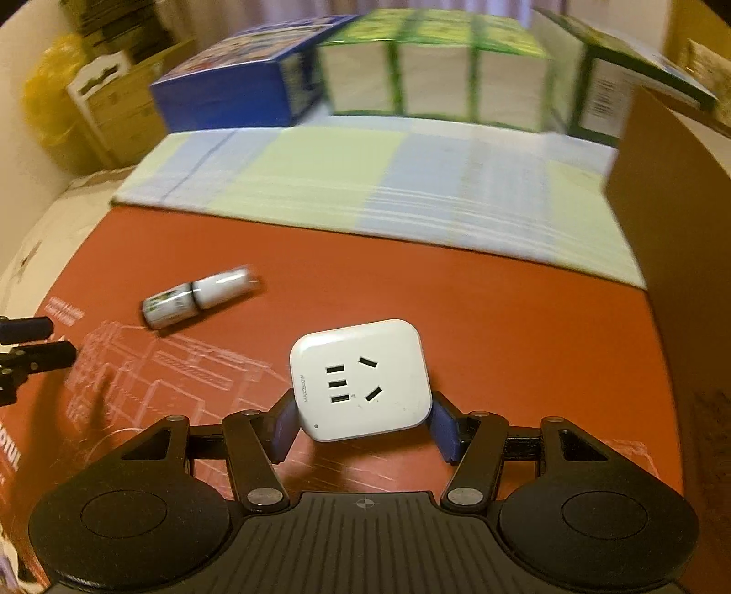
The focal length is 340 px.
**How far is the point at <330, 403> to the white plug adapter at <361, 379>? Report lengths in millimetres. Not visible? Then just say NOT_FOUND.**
14

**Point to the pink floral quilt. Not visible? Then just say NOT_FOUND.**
NOT_FOUND

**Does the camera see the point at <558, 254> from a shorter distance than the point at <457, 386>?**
nope

